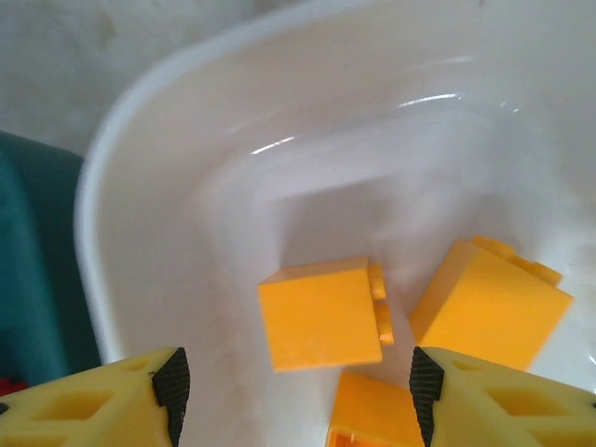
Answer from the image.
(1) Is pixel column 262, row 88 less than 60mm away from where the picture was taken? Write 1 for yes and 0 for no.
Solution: 0
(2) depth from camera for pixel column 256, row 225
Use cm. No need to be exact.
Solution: Approximately 15cm.
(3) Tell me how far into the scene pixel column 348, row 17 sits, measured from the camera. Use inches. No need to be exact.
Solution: Its depth is about 4in.
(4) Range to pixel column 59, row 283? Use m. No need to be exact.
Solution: 0.11m, roughly.
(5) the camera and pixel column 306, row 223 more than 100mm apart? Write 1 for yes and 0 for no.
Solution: 1
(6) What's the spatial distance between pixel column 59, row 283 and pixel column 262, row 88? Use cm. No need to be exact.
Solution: Roughly 9cm in a straight line.
